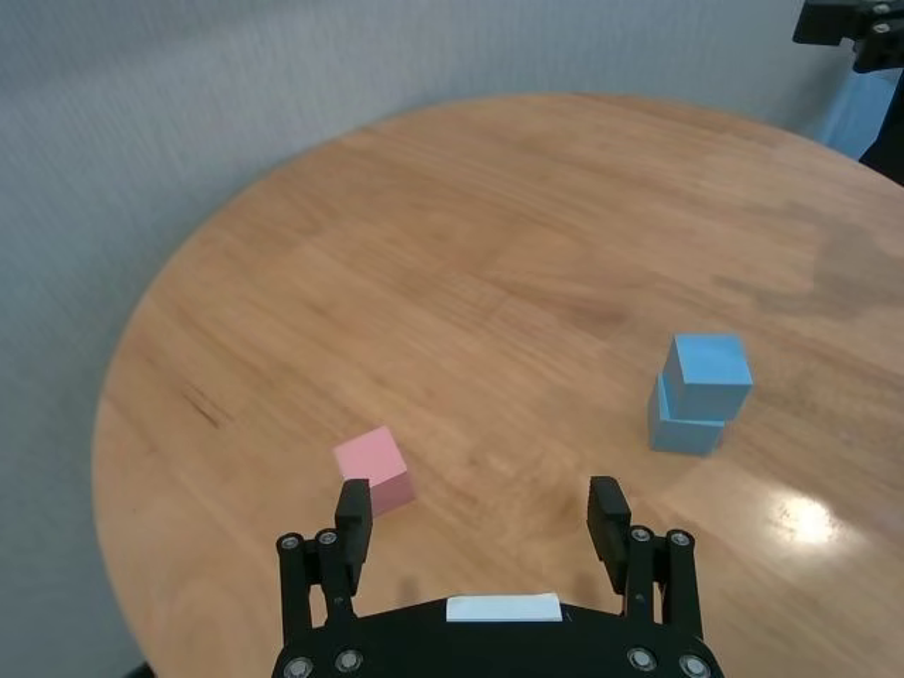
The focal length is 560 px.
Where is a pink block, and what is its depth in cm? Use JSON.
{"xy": [372, 458], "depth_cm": 27.0}
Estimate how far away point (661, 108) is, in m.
0.53
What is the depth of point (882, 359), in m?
0.32
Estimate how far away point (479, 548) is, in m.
0.27
